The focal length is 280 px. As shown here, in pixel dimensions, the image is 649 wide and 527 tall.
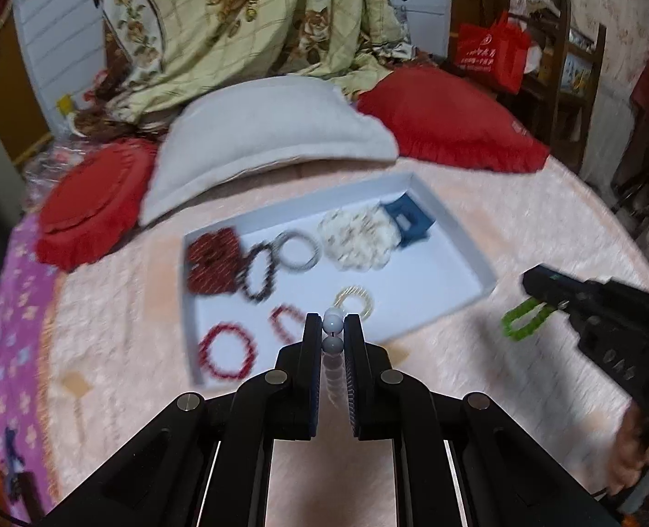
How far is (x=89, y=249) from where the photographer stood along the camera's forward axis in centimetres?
35.3

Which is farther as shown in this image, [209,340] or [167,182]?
[167,182]

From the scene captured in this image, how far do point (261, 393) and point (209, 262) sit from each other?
271mm

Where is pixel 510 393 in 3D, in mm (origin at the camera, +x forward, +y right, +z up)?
(222, 189, -134)

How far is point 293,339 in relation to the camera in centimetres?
27.9

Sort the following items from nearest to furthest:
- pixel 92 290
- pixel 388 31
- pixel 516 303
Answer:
pixel 516 303 < pixel 92 290 < pixel 388 31

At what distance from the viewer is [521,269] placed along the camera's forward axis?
30.5 cm

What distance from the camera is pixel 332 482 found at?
0.20 meters

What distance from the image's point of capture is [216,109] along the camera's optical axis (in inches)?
16.03

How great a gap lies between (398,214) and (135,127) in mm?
778

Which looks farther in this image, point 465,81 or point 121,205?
point 465,81

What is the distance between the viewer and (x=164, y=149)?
41.4 cm

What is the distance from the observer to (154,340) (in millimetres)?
285

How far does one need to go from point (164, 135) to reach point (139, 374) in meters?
0.68

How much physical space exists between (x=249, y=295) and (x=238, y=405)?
0.827ft

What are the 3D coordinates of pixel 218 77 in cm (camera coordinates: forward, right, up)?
(62.1, -29.6, 51.2)

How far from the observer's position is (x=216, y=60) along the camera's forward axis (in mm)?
635

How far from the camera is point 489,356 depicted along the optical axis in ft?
0.82

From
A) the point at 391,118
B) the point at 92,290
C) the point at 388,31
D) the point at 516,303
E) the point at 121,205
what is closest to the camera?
the point at 516,303

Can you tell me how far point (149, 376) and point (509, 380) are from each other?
0.39 meters

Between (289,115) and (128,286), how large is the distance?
1.136ft

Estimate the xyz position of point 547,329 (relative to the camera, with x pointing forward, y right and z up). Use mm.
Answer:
(254, 264, -80)
